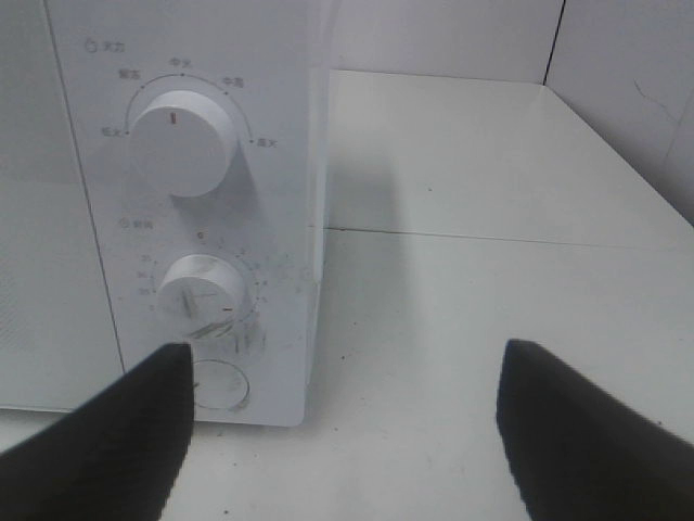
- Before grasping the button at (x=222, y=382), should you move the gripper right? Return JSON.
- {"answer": false}
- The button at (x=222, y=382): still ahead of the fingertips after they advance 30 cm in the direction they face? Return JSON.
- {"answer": false}
